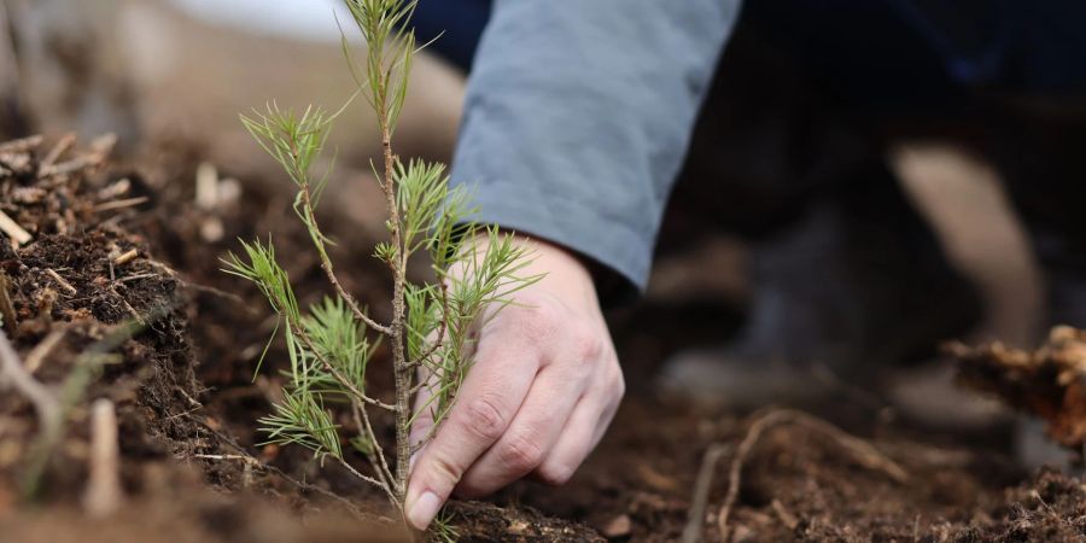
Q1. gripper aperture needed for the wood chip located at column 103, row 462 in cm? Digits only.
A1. 1

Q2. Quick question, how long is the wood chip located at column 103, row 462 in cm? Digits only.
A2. 4

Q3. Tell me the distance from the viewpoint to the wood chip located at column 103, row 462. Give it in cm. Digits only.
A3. 43

